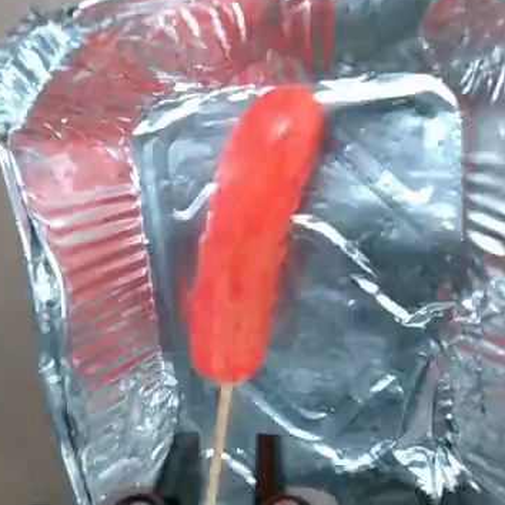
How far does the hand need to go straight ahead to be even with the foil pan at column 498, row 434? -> ~1.0 centimetres
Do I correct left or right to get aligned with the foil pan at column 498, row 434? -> Right
